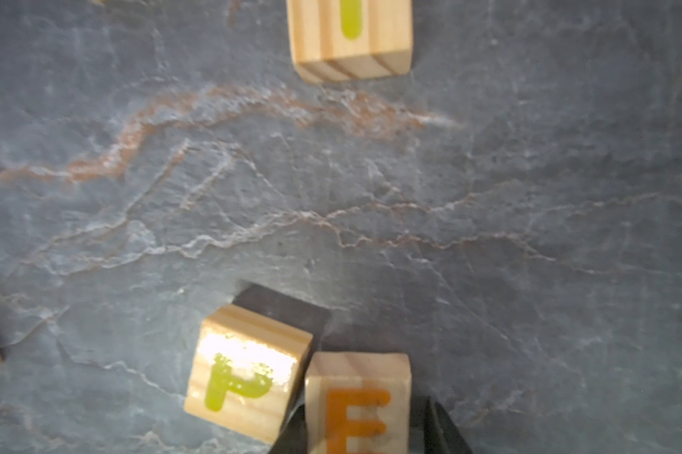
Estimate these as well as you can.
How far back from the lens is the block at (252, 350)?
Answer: 3.3 in
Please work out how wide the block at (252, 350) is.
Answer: 1.2 in
